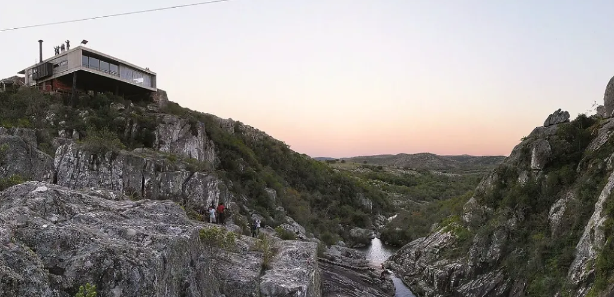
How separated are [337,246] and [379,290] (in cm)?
1392

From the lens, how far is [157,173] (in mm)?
25928

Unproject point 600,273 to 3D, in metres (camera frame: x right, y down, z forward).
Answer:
(11.95, 5.08, 14.99)

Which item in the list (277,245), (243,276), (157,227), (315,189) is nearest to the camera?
(157,227)

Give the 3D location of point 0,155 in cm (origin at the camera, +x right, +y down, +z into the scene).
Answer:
(-941, 21, 1193)

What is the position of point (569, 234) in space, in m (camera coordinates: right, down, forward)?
(13.98, 4.61, 19.67)

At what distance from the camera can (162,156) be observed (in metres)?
27.7

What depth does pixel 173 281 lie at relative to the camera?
8.10 m

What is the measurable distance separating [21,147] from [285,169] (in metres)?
47.9

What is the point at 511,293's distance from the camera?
21.4 metres

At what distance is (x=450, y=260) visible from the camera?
96.2 ft

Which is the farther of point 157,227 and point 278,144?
point 278,144

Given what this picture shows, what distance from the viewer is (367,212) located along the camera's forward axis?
65.4 metres

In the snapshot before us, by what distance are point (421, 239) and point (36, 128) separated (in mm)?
35924

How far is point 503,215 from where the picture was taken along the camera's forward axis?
25.7 m

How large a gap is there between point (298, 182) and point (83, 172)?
3847cm

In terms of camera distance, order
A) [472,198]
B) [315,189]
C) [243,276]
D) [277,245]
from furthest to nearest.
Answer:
[315,189] > [472,198] > [277,245] > [243,276]

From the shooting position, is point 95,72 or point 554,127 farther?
point 95,72

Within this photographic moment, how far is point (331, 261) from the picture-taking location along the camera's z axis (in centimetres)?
2891

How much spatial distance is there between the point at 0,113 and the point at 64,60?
8.46 meters

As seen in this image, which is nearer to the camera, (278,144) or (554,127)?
(554,127)

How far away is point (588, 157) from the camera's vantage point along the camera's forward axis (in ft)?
75.2

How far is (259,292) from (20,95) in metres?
35.0
